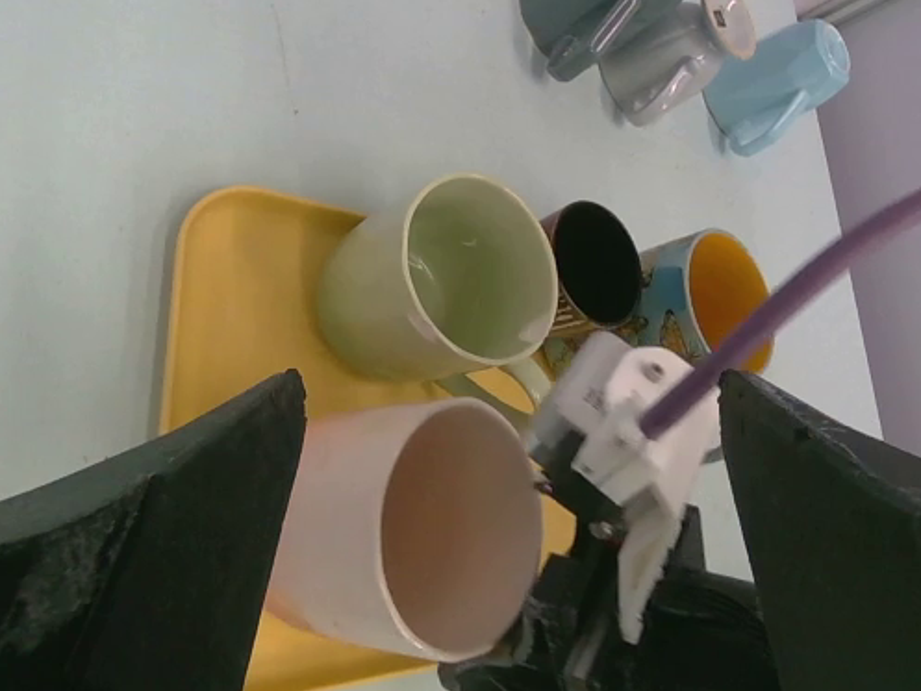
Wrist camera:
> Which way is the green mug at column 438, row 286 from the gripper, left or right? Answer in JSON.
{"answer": "left"}
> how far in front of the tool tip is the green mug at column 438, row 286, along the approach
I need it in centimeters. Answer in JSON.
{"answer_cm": 17.5}
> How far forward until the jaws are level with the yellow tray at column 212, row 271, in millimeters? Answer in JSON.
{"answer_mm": 133}
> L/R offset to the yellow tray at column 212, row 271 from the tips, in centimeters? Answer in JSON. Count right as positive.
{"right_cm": -13.4}
